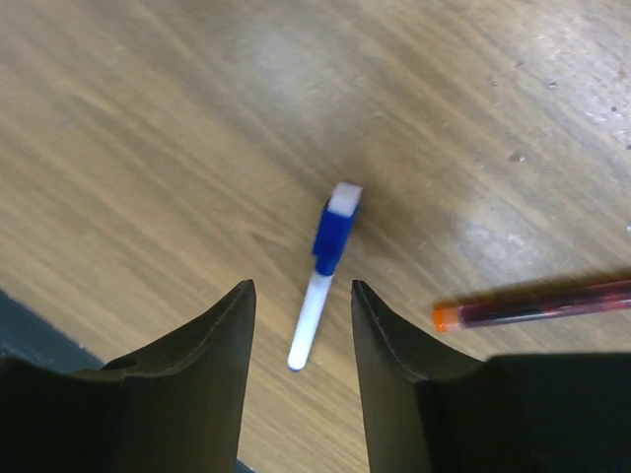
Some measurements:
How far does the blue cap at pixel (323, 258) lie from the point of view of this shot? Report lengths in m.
The blue cap at pixel (323, 258) appears at a camera distance of 0.16 meters.
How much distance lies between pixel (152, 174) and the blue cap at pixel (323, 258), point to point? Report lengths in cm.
The straight-line distance between pixel (152, 174) and the blue cap at pixel (323, 258) is 9 centimeters.
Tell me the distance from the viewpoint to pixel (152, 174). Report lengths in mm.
The camera is separated from pixel (152, 174) by 176 millimeters.
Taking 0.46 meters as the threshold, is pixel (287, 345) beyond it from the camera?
No.
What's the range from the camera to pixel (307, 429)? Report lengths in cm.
The distance from the camera to pixel (307, 429) is 24 centimeters.
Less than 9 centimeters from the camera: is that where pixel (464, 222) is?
No.
